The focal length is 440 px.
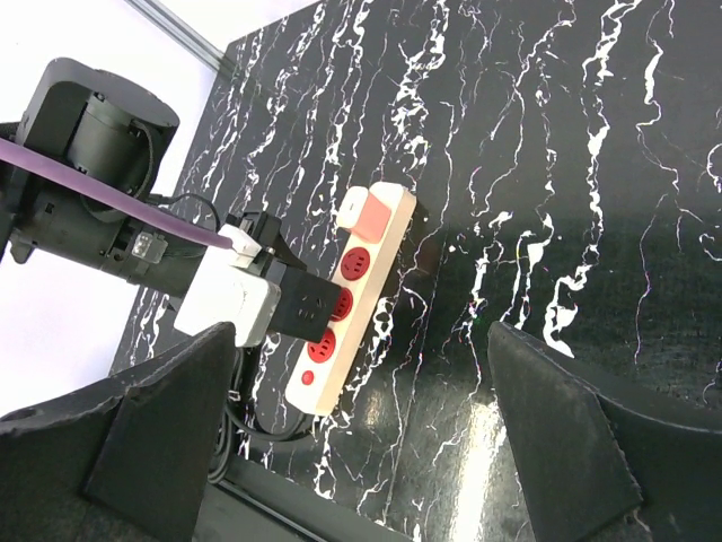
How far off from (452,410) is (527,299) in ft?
0.37

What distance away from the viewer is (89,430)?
71 mm

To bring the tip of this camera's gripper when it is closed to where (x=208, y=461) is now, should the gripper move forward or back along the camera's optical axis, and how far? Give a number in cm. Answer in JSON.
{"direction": "back", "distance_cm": 2.6}

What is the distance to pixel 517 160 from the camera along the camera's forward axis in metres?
0.42

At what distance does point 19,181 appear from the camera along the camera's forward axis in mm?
243

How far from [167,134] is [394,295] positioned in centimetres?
26.3

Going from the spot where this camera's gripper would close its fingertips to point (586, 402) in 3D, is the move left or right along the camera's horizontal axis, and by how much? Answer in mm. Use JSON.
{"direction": "right", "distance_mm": 44}

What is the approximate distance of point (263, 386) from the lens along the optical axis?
52.0 cm

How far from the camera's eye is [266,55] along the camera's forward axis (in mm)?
783

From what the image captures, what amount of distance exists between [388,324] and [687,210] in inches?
10.44

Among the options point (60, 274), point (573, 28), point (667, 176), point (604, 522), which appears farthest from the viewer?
point (60, 274)

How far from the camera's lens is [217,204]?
2.344 feet

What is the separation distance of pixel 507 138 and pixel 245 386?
1.338ft

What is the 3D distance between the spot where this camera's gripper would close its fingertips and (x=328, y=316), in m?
0.26

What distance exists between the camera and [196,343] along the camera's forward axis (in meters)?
0.12

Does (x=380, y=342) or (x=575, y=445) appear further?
(x=380, y=342)

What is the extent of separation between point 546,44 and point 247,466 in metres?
0.55

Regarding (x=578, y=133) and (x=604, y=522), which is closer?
(x=604, y=522)

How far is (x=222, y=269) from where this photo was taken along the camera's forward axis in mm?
255

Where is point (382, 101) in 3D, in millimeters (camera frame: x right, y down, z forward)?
(22, -221, 559)

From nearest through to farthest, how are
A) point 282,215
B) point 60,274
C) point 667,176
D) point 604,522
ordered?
point 604,522 < point 667,176 < point 282,215 < point 60,274

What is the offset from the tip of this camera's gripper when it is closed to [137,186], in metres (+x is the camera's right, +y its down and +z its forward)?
(-0.139, -0.074, 0.121)

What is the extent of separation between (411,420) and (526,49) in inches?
15.40

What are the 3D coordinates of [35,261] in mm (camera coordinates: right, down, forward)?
(-538, -24, 712)

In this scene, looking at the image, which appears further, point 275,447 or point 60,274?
point 60,274

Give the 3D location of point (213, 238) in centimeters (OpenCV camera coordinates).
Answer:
(-7.8, -1.9, 22.8)

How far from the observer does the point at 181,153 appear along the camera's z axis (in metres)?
0.86
